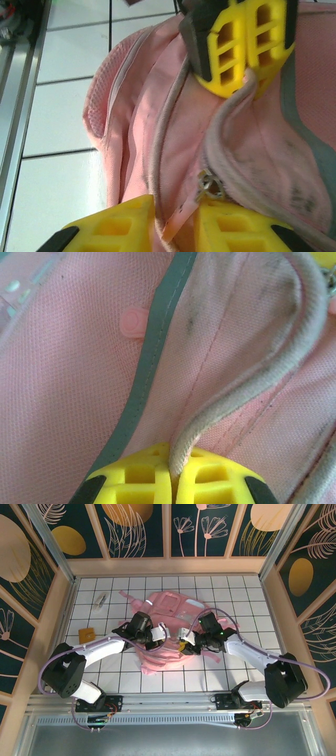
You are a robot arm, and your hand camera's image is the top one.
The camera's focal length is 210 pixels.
Taken left-right from the claw, the metal zipper slider located at (210, 184) is located 1.4 cm to the right.
From the fingertips, the distance to the backpack fabric located at (173, 131) comes to 3.8 cm.
In the end effector's frame, the metal zipper slider located at (210, 184)'s up/down displacement from the approach line is 1.7 cm up.
